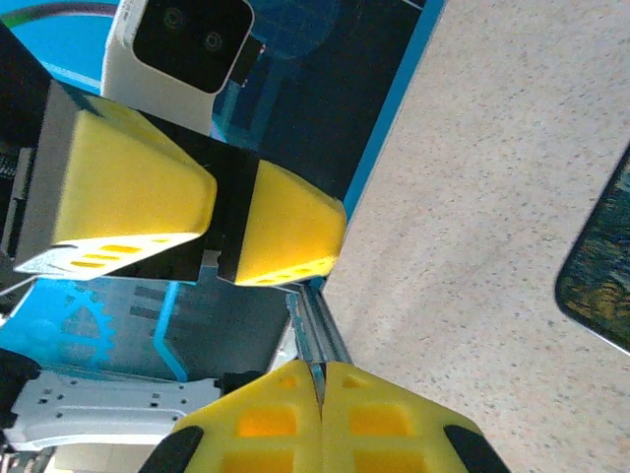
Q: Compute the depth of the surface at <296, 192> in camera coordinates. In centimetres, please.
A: 15.3 cm
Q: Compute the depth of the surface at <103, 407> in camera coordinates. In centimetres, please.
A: 38.9 cm
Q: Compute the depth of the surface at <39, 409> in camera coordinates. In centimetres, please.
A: 37.4 cm
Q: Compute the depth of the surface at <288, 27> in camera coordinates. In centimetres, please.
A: 59.2 cm
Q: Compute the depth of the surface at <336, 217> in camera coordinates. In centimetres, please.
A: 13.7 cm
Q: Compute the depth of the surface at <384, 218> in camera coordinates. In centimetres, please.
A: 52.0 cm
